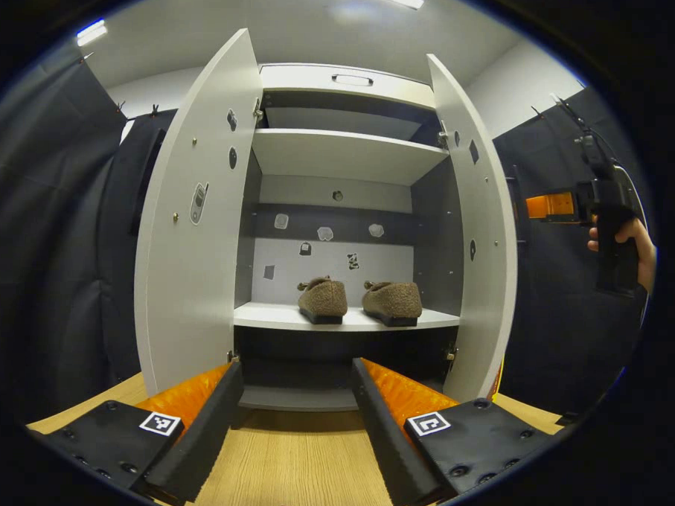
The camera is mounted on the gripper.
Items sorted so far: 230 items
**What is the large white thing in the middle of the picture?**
An open cabinet.

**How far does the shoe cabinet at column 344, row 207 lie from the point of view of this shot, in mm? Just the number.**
741

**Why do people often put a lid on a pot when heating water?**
A lid keeps the heat in, so the water boils faster.

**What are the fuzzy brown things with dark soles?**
A pair of shoes or slippers.

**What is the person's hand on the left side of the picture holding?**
The hand is on the right, holding a black and orange gripper device.

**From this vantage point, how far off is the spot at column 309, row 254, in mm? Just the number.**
704

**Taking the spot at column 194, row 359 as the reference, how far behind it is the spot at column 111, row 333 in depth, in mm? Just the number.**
387

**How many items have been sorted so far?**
So far, 230 items have been sorted.

